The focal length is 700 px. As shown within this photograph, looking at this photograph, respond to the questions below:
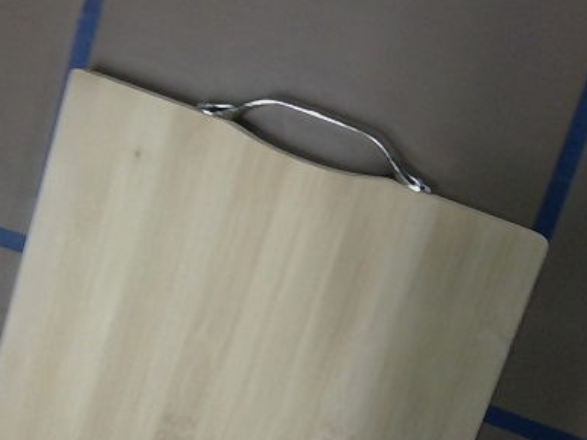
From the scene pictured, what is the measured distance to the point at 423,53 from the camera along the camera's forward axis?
32.9 cm

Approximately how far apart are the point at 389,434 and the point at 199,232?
0.138m

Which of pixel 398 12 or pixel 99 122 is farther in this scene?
pixel 99 122

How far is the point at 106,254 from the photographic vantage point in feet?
1.193

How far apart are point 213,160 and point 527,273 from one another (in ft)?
0.529

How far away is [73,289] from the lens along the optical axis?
36.9 cm

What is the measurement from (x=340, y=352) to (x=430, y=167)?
101mm

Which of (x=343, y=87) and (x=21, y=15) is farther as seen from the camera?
(x=21, y=15)

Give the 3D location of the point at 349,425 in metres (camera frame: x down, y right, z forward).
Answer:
(0.103, 0.028, 0.351)

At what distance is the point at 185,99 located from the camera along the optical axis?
35.4cm

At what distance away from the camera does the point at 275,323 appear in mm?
351

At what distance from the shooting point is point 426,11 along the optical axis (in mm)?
326

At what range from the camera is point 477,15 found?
322 mm

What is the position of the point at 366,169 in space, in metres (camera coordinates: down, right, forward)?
(-0.025, 0.036, 0.340)

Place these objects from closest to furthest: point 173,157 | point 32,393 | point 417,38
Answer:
point 417,38
point 173,157
point 32,393

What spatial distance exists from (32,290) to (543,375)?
0.863ft

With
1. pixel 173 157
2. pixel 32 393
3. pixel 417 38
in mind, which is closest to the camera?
pixel 417 38

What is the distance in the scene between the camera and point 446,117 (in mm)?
330

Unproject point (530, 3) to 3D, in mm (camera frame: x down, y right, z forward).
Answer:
(-100, 109, 317)

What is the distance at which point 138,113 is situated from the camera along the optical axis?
0.351 m

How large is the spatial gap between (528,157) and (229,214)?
14.7 cm

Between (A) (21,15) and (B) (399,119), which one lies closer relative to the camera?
(B) (399,119)

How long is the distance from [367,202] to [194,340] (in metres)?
0.113
